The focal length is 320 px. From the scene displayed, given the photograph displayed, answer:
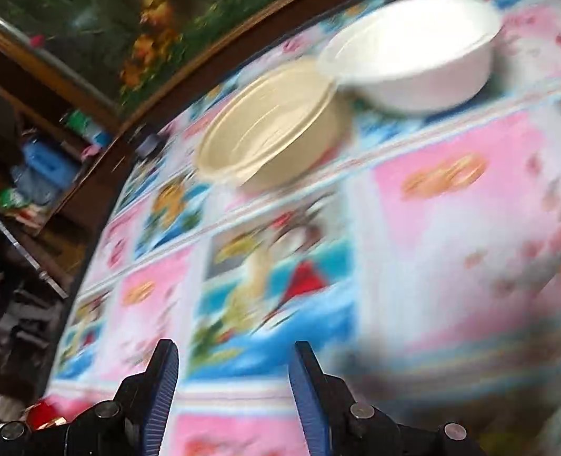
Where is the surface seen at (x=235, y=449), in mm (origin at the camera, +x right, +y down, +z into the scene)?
(-20, 115, 140)

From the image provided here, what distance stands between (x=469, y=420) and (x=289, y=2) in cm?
120.9

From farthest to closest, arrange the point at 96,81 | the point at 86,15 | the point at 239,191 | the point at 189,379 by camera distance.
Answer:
the point at 96,81 > the point at 86,15 > the point at 239,191 > the point at 189,379

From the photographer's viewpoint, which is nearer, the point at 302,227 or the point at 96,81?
the point at 302,227

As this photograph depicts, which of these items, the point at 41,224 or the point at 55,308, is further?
the point at 55,308

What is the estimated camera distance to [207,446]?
14.9cm

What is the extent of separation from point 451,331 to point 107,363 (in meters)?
0.292

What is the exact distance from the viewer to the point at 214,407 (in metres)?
0.165

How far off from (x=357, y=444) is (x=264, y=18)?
4.035 feet

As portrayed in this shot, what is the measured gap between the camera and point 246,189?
28.3 centimetres

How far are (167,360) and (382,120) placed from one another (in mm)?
217

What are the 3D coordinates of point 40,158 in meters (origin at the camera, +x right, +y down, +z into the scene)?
(-1.218, -0.412, 1.325)

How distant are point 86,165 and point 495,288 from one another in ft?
5.443

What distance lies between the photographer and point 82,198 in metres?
1.432

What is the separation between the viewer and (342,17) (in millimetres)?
428

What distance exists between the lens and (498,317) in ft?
0.366

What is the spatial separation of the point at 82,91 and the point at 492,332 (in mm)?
1608

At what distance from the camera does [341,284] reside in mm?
170

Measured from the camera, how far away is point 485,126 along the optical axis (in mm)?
169

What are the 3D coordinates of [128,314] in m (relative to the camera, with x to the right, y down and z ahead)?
(-0.149, 0.083, 0.286)

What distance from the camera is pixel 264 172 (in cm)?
21.9

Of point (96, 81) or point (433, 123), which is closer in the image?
point (433, 123)

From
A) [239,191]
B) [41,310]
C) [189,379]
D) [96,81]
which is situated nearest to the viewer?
[189,379]
